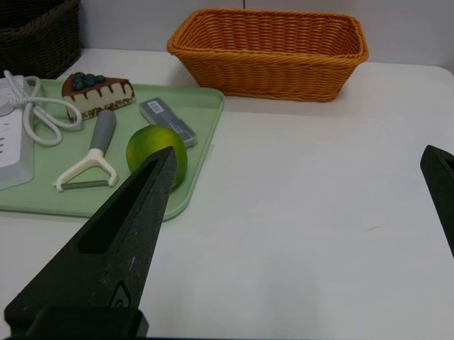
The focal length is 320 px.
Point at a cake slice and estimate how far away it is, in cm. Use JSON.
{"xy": [97, 93], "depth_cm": 45.6}
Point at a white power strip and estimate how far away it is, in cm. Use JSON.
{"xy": [2, 159], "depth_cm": 35.6}
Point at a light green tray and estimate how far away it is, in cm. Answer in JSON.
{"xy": [196, 103], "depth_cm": 50.3}
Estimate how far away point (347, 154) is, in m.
0.420
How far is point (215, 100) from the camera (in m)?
0.510
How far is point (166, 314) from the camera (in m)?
0.267
